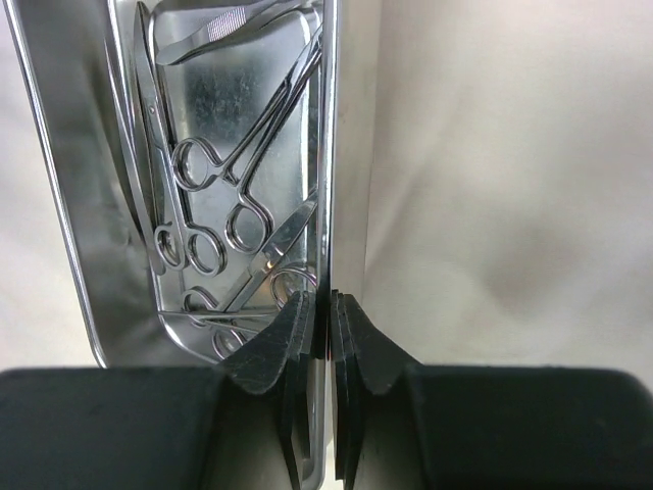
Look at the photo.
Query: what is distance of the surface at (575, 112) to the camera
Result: That's 15.1 cm.
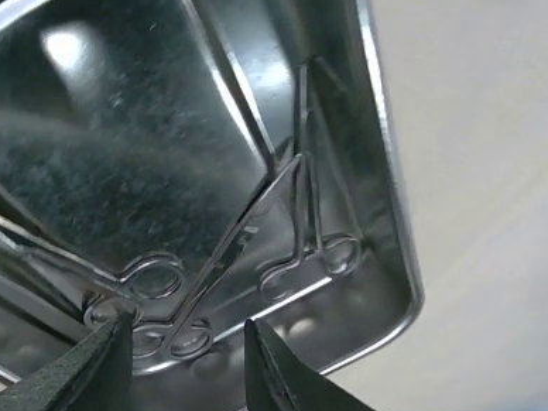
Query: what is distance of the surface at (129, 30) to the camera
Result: That's 16.9 cm.
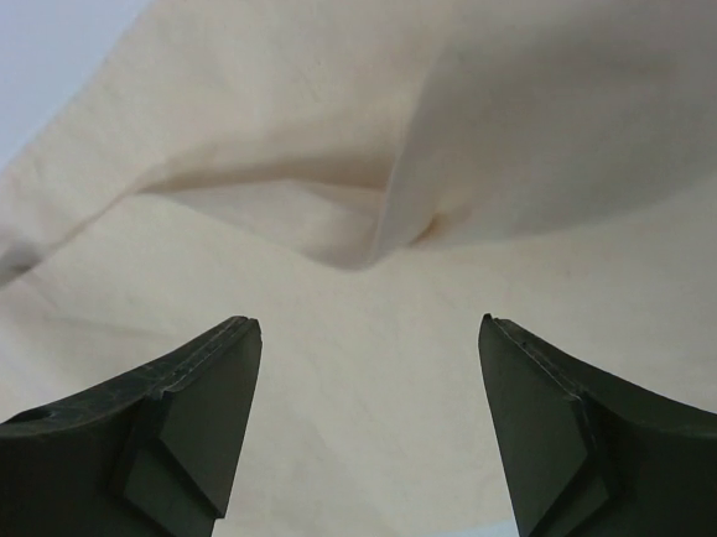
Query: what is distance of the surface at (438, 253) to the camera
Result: That's 22.8 cm.
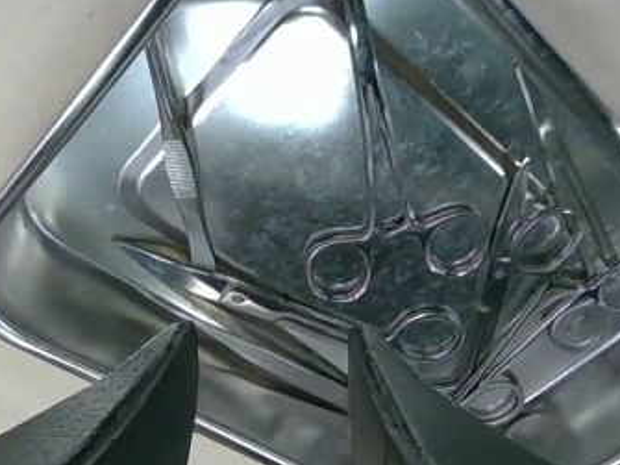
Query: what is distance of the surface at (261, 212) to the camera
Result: That's 24.1 cm.
